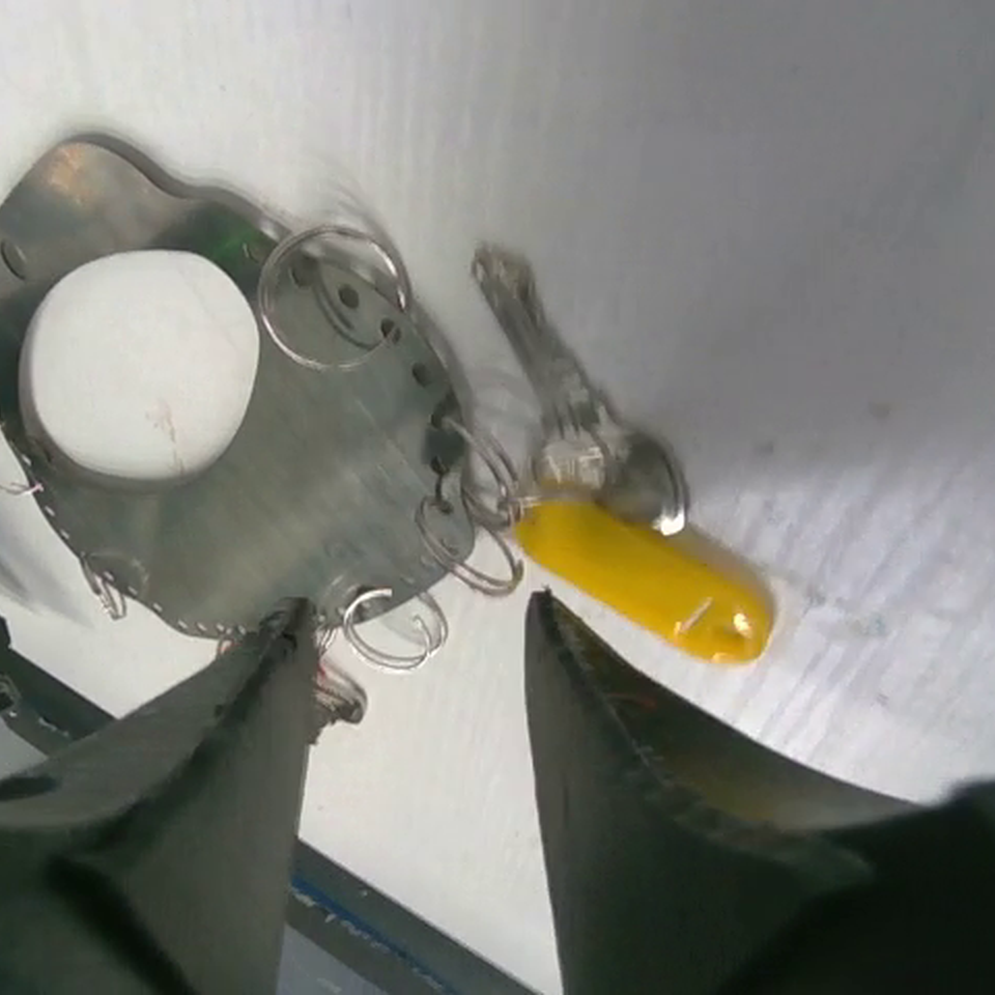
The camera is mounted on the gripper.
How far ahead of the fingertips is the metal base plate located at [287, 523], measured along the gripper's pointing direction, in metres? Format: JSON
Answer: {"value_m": 0.049}
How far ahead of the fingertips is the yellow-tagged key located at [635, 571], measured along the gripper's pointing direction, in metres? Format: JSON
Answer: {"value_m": 0.005}
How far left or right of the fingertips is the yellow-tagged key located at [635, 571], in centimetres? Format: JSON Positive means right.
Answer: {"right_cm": 3.6}
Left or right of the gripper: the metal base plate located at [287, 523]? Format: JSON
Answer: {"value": "left"}
